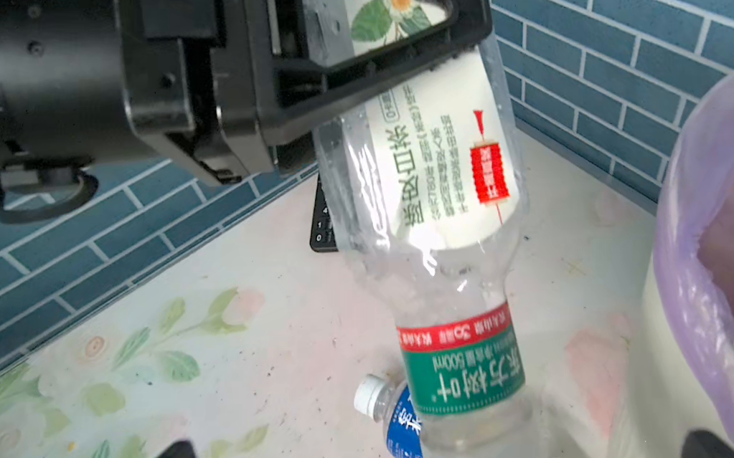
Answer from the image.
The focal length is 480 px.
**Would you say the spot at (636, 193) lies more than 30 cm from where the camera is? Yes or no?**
yes

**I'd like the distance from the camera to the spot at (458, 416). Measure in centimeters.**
From the lens, the spot at (458, 416) is about 15.5 cm away.

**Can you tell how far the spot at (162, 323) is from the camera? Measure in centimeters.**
The image puts the spot at (162, 323) at a depth of 58.1 cm.

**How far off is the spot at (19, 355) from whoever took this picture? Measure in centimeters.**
The distance between the lens and the spot at (19, 355) is 65.3 cm.

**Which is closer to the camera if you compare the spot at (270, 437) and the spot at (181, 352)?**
Between the spot at (181, 352) and the spot at (270, 437), the nearer to the camera turns out to be the spot at (270, 437).

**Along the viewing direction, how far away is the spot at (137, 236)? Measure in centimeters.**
The spot at (137, 236) sits 64.5 cm from the camera.

